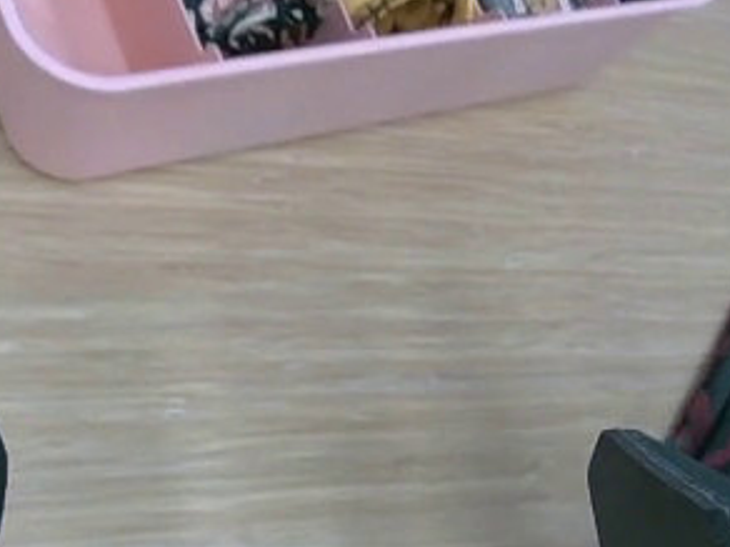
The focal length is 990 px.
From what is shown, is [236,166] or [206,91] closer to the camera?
[206,91]

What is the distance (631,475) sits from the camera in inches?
5.31

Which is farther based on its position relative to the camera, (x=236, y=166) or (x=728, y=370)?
(x=728, y=370)

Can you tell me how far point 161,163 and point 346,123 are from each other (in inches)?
3.16

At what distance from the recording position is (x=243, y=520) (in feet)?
1.120

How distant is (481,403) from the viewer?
1.314 ft

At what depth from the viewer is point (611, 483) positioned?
0.143 metres

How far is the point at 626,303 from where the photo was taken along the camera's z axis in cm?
45.2

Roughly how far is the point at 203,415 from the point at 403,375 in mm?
84

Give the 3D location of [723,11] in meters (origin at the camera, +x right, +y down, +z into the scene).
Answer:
(0.200, -0.146, 0.564)

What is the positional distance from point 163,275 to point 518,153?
0.183 meters

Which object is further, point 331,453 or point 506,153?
point 506,153

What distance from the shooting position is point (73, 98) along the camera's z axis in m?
0.297

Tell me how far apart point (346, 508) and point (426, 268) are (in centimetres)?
11.0

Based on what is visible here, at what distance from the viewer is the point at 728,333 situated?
0.470m

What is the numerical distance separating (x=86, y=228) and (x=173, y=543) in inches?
4.68

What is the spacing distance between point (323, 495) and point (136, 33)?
186 millimetres

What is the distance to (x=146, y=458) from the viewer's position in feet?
1.101

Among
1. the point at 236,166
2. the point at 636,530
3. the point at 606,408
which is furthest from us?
the point at 606,408

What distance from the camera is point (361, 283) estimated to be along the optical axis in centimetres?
39.8

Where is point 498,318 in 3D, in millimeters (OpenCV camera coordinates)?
(56, 20, 420)

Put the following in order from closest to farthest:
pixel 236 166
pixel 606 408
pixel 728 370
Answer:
pixel 236 166 < pixel 606 408 < pixel 728 370

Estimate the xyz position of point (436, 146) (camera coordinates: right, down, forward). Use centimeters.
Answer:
(3.1, -5.6, 44.2)
